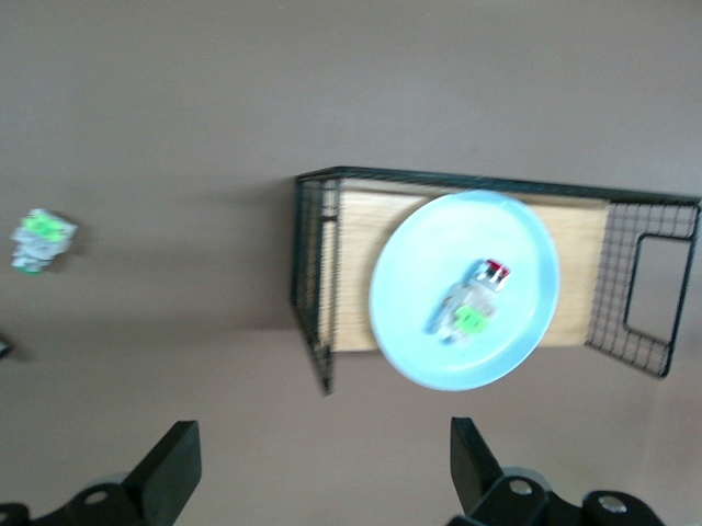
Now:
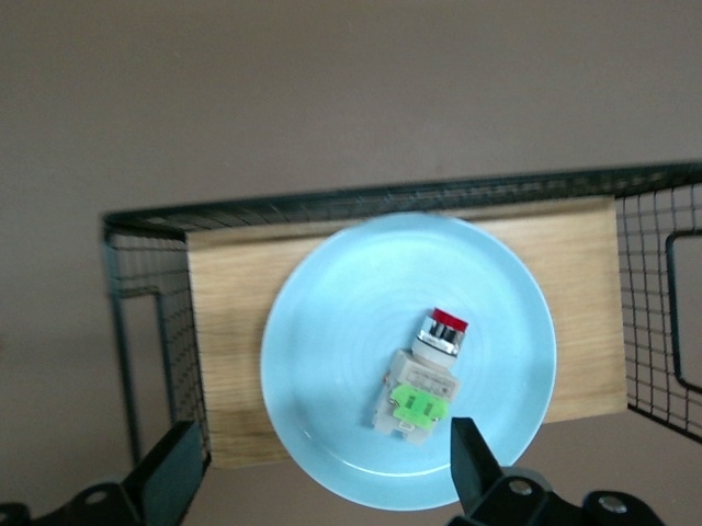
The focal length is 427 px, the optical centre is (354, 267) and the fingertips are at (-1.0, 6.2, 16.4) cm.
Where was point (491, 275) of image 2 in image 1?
[525, 242]
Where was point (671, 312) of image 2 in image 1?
[630, 284]
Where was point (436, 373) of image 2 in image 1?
[486, 301]
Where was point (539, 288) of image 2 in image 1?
[555, 255]
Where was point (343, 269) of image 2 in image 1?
[433, 221]
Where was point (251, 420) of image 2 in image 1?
[353, 319]
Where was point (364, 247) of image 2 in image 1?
[450, 208]
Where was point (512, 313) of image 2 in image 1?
[532, 270]
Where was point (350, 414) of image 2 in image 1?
[419, 323]
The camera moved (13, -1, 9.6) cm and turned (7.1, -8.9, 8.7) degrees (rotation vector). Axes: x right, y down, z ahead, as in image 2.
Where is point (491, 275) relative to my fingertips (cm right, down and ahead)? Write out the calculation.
Match in image 1: (525, 242)
Lens distortion: small
Without the rotation = (525, 242) rotated by (-7.1, 8.9, -8.7) degrees = (605, 262)
Disparity in x = 605 − 491 = 114 px
Pixels from centre = 605 − 354 = 251 px
Depth = (focal length × move right − pixels from centre × move ahead) / disparity = (427 × 13 − 251 × 9.6) / 114 = (5551 − 2409.6) / 114 = 3141.4 / 114 = 27.6 cm
Right of the camera = (x − centre x) × depth / focal length = (491 − 354) × 27.6 / 427 = 8.9 cm
Down from the camera = (y − centre y) × depth / focal length = (275 − 267) × 27.6 / 427 = 0.5 cm
Offset = (right, down, depth) − fingertips = (8.9, 0.5, 27.6) − (-1.0, 6.2, 16.4) = (9.9, -5.7, 11.2) cm
Between the fingers? no
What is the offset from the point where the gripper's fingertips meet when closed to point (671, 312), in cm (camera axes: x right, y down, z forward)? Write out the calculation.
Match in image 1: (630, 284)
Lens distortion: small
Without the rotation = (630, 284) rotated by (-7.1, 8.9, -8.7) degrees = (741, 290)
Disparity in x = 741 − 671 = 70 px
Pixels from centre = 741 − 354 = 387 px
Depth = (focal length × move right − pixels from centre × move ahead) / disparity = (427 × 13 − 387 × 9.6) / 70 = (5551 − 3715.2) / 70 = 1835.8 / 70 = 26.2 cm
Right of the camera ≈ 19.8 cm
Down from the camera ≈ 2.8 cm
Offset = (right, down, depth) − fingertips = (19.8, 2.8, 26.2) − (-1.0, 6.2, 16.4) = (20.8, -3.4, 9.8) cm
Between the fingers? no
